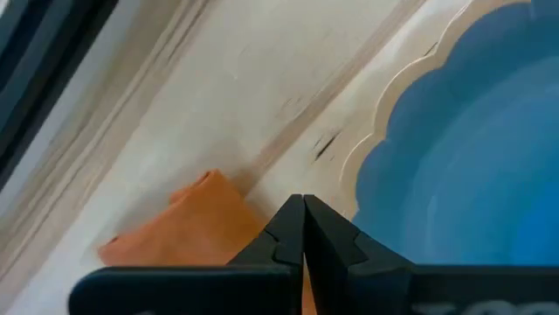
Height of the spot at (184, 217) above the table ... 25 mm
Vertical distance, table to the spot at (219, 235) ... 23 mm
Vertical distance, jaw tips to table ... 25 mm
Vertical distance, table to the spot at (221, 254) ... 24 mm
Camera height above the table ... 127 mm
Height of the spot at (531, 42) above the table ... 0 mm
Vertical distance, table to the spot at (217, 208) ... 21 mm
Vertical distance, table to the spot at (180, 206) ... 25 mm
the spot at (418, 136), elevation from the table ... 0 mm
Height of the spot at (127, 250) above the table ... 25 mm
